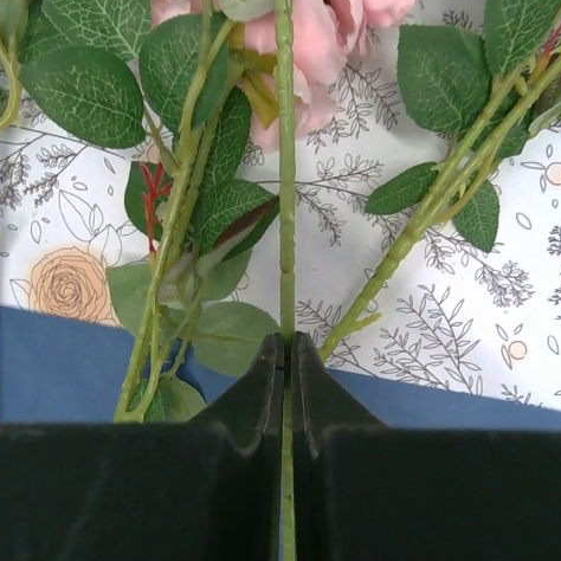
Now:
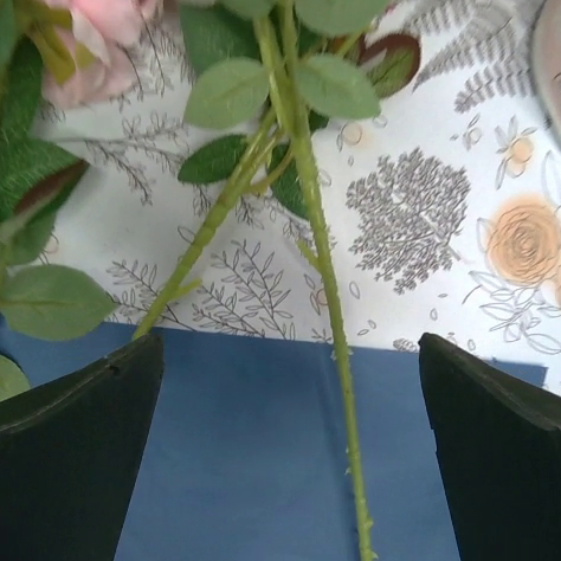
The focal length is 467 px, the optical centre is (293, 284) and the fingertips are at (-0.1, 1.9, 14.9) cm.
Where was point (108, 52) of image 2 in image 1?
[309, 91]
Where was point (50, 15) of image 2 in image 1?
[259, 63]
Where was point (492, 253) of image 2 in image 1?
out of view
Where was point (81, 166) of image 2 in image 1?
[276, 203]
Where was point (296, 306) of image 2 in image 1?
[486, 358]
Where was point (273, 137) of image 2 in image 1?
[467, 168]
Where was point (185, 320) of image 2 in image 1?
[366, 364]
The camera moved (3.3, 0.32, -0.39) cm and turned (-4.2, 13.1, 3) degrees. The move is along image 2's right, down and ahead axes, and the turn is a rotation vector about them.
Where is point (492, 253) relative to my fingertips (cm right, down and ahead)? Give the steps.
In image 1: out of view, so can't triangulate
Depth ≈ 21.7 cm
Right of the camera = (x − centre x) × depth / focal length = (492 − 293) × 21.7 / 467 = 9.2 cm
Down from the camera = (y − centre y) × depth / focal length = (253 − 284) × 21.7 / 467 = -1.4 cm
From the fingertips = (right, down, depth) − fingertips = (9.2, -1.4, 21.7) − (-0.1, 1.9, 14.9) = (9.3, -3.3, 6.8) cm
Would closing now pinch that exact spot? no
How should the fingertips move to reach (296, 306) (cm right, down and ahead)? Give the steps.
In image 1: (486, 358)
Lens distortion: small
With the camera's turn undone = (486, 358) rotated by (4.2, -13.1, -3) degrees = (371, 313)
Shift in x = 371 − 296 = 75 px
Pixels from centre = 371 − 293 = 78 px
Depth = (focal length × move right − pixels from centre × move ahead) / shift = (467 × 3.3 − 78 × (-0.39)) / 75 = (1541.1 − (-30.42)) / 75 = 1571.52 / 75 = 21.0 cm
Right of the camera = (x − centre x) × depth / focal length = (296 − 293) × 21.0 / 467 = 0.1 cm
Down from the camera = (y − centre y) × depth / focal length = (306 − 284) × 21.0 / 467 = 1.0 cm
From the fingertips = (right, down, depth) − fingertips = (0.1, 1.0, 21.0) − (-0.1, 1.9, 14.9) = (0.2, -0.9, 6.1) cm
Would closing now pinch that exact spot? no
